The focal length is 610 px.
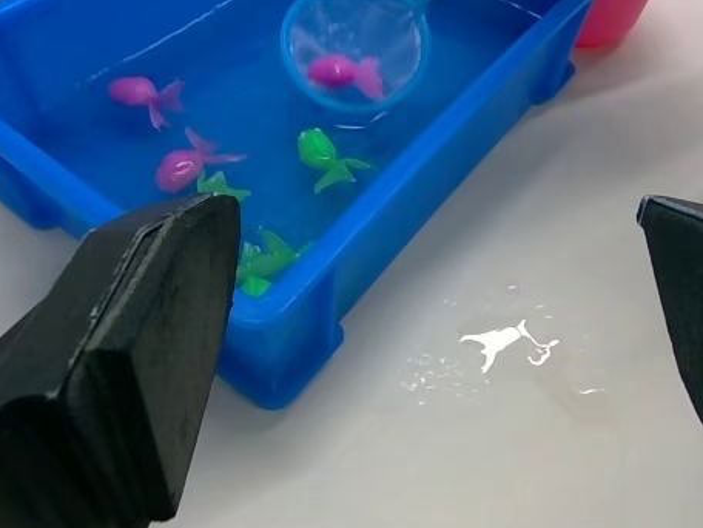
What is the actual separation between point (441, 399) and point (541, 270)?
8.8 centimetres

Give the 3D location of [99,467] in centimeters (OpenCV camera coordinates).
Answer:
(-2.5, 2.0, 6.2)

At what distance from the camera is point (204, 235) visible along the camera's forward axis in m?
0.081

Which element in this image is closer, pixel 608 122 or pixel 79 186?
pixel 79 186

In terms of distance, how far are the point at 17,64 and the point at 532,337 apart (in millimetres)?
264

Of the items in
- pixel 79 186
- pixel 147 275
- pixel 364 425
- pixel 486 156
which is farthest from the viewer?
pixel 486 156

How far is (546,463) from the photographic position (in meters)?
0.247

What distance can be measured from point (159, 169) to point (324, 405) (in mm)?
134

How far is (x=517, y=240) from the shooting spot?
12.17 inches

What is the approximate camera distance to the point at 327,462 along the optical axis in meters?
0.245

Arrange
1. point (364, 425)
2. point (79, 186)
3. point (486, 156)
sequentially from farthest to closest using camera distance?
point (486, 156), point (364, 425), point (79, 186)

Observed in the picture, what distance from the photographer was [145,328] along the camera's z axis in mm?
63

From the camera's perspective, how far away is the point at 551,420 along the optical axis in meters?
0.257

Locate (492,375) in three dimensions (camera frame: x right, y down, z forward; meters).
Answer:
(0.063, 0.050, 0.267)

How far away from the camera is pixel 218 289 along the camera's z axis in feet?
0.292

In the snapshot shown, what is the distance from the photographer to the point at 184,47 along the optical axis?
1.108ft

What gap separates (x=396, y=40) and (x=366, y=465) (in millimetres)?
197

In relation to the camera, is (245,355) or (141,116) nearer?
(245,355)

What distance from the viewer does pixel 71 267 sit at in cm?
6.8

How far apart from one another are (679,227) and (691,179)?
30.5 centimetres

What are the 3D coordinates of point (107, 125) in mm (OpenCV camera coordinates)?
(-121, -69, 309)

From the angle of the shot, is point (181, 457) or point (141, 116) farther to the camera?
point (141, 116)

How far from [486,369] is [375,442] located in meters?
0.060
